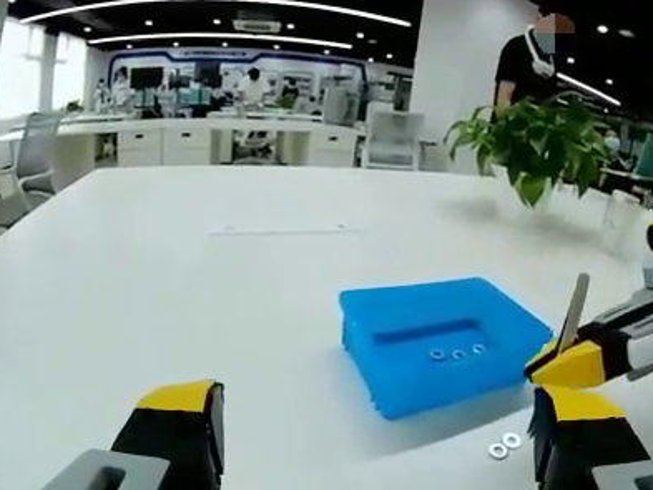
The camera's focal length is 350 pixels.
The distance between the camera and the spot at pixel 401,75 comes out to 505 centimetres.
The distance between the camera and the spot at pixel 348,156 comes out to 281 centimetres.
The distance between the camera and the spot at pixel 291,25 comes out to 465 centimetres.
